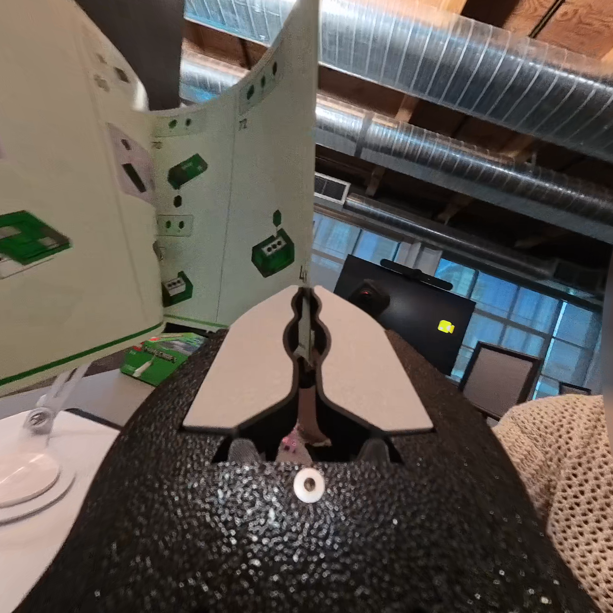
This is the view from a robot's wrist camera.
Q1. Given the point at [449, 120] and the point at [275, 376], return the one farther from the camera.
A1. The point at [449, 120].

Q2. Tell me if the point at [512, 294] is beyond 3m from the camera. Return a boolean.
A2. true

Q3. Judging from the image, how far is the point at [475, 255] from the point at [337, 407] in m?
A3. Somewhere around 4.59m.

